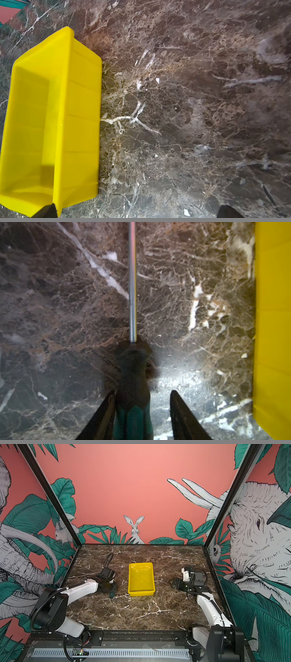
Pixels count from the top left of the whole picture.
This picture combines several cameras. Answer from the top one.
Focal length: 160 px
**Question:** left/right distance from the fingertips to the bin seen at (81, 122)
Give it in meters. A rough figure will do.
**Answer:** Estimate: 0.08 m left.

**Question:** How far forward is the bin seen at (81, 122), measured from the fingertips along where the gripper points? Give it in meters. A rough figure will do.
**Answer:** 0.14 m along the approach axis.

